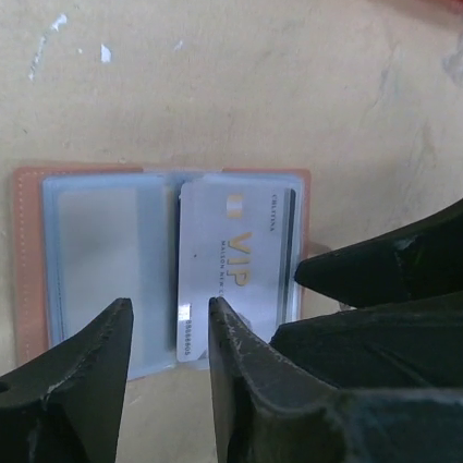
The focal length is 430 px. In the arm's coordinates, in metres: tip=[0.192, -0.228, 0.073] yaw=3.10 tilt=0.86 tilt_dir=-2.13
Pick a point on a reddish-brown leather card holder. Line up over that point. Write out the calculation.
Reddish-brown leather card holder: at (100, 243)
Going straight down, the gripper lands at: (111, 276)
Offset right in the image ≈ -0.005 m
Offset up in the image ≈ 0.016 m
Image right, in the arm's axes = (cos(yaw), sin(yaw)) = (cos(3.10), sin(3.10)) = (-0.999, 0.042)
Image up, in the arm's axes = (-sin(yaw), cos(yaw)) = (-0.042, -0.999)
Move = offset right · image right + offset up · image up = -0.005 · (-0.999, 0.042) + 0.016 · (-0.042, -0.999) = (0.004, -0.016) m
New position = tip + move = (0.192, -0.228) + (0.004, -0.016) = (0.196, -0.244) m
Length of the move = √(0.004² + (-0.016)²) = 0.016 m
Lined up already (within 0.02 m)? 0.016 < 0.02, so yes
